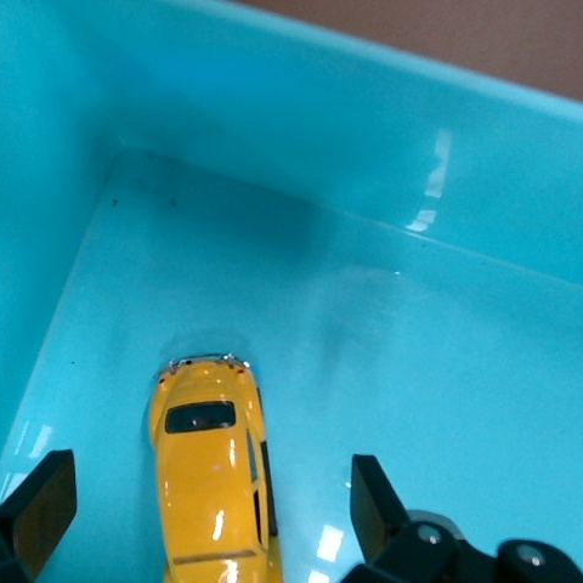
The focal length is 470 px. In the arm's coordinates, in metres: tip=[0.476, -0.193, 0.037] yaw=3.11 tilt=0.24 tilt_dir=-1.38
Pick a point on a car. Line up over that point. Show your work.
Car: pixel (213, 479)
Where the gripper would land: (218, 462)
Gap right in the picture ~ -0.002 m
Gap up in the picture ~ -0.005 m
Picture right, in the arm's axes = (cos(yaw), sin(yaw)) = (cos(3.11), sin(3.11)) = (-1.000, 0.032)
Picture up, in the arm's axes = (-sin(yaw), cos(yaw)) = (-0.032, -1.000)
Move = gap right * picture right + gap up * picture up = -0.002 * (-1.000, 0.032) + (-0.005) * (-0.032, -1.000) = (0.002, 0.005) m
New position = tip + move = (0.476, -0.193) + (0.002, 0.005) = (0.478, -0.188) m
Length of the move = sqrt(0.002**2 + 0.005**2) = 0.005 m
Already lined up (within 0.02 m)? 0.005 < 0.02, so yes
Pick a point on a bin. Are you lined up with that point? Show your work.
Bin: pixel (367, 134)
Where the gripper would land: (218, 462)
Gap right in the picture ~ 0.054 m
Gap up in the picture ~ 0.114 m
Picture right, in the arm's axes = (cos(yaw), sin(yaw)) = (cos(3.11), sin(3.11)) = (-1.000, 0.032)
Picture up, in the arm's axes = (-sin(yaw), cos(yaw)) = (-0.032, -1.000)
Move = gap right * picture right + gap up * picture up = 0.054 * (-1.000, 0.032) + 0.114 * (-0.032, -1.000) = (-0.058, -0.112) m
New position = tip + move = (0.476, -0.193) + (-0.058, -0.112) = (0.418, -0.305) m
Length of the move = sqrt((-0.058)**2 + (-0.112)**2) = 0.126 m
Lined up (within 0.02 m)? 0.126 >= 0.02, so no
